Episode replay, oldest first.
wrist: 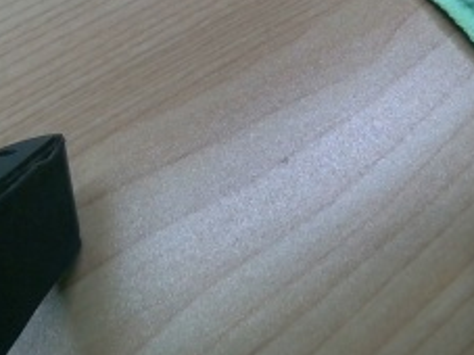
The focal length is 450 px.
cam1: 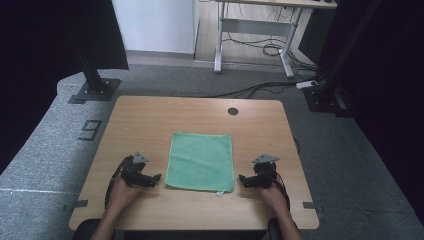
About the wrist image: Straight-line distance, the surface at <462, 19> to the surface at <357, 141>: 5 cm.
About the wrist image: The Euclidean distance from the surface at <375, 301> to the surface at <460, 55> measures 7 cm.
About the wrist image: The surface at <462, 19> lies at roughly 11 cm from the camera.
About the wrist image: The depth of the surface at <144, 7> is 12 cm.
